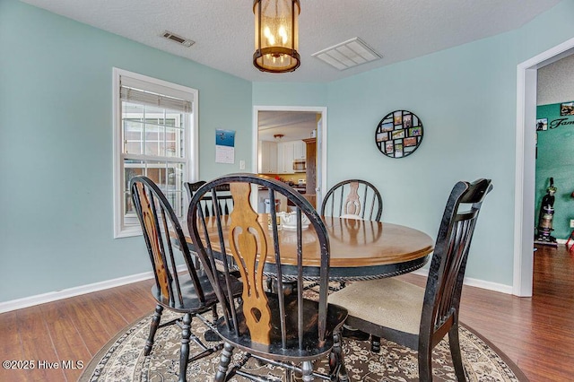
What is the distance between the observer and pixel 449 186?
117 inches

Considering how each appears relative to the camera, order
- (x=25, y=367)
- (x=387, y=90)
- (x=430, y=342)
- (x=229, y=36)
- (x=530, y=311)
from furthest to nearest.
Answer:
(x=387, y=90) > (x=229, y=36) > (x=530, y=311) > (x=25, y=367) > (x=430, y=342)

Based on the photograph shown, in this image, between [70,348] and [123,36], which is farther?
[123,36]

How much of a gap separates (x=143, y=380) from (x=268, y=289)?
918 mm

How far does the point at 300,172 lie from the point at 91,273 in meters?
6.56

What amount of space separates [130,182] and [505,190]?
10.1 feet

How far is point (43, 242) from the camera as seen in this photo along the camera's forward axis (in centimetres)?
234

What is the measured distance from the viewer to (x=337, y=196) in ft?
12.6

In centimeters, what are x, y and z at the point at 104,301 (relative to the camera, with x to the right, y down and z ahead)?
(-152, 92, 238)

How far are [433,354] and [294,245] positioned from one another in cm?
118

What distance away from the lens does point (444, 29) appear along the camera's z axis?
258 cm

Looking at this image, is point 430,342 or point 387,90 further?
point 387,90

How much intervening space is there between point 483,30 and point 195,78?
2977 millimetres

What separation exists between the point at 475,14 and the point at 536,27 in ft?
1.76

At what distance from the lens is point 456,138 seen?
9.64 feet

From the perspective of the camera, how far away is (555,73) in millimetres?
4562

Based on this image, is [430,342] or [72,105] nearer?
[430,342]

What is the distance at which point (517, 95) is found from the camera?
8.39 feet

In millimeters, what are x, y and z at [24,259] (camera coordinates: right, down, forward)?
(-2080, 544, 2262)

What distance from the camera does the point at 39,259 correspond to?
7.64ft

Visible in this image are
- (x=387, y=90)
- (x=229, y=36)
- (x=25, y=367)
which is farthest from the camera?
(x=387, y=90)

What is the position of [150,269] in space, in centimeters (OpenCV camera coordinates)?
(-143, 82, 298)

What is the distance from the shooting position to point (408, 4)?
2.22m
